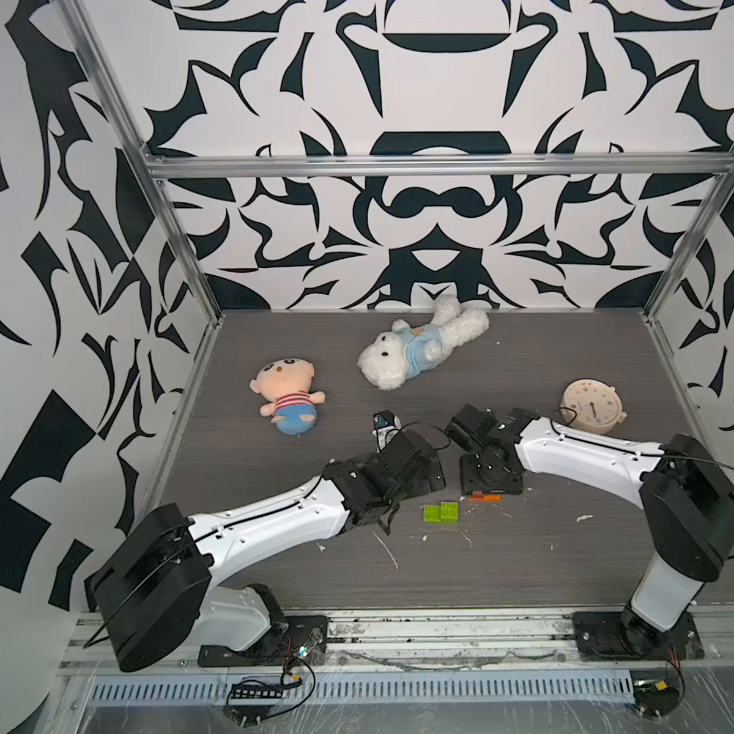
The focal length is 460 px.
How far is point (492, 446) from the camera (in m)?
0.655
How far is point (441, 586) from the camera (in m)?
0.813
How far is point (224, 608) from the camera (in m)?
0.545
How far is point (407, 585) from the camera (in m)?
0.812
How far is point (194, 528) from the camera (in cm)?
45.3
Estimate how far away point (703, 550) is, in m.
0.462
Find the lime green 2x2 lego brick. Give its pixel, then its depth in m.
(448, 509), 0.868 m
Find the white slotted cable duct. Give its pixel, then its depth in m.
(200, 689), 0.712 m
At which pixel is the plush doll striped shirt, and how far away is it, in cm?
(289, 381), 99.0 cm
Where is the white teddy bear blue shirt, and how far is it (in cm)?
(395, 355), 102.4 cm
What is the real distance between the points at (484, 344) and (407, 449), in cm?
50.8
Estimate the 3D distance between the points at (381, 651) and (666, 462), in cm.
53.9
